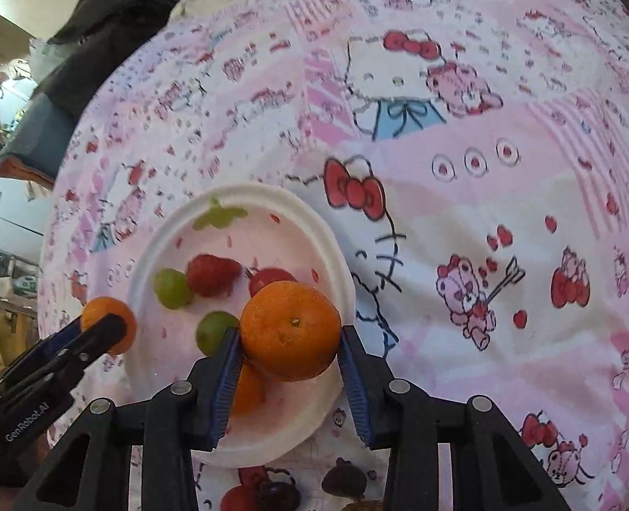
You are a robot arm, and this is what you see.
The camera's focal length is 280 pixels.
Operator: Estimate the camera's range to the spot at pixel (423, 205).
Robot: 14.7 centimeters.
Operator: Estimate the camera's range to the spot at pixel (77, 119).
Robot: 36.6 centimeters.
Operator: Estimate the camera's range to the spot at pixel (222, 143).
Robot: 23.2 centimeters.
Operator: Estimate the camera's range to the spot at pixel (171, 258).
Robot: 21.8 centimeters.
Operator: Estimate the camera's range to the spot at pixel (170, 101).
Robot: 31.0 centimeters.
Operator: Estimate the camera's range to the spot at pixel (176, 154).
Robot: 26.1 centimeters.
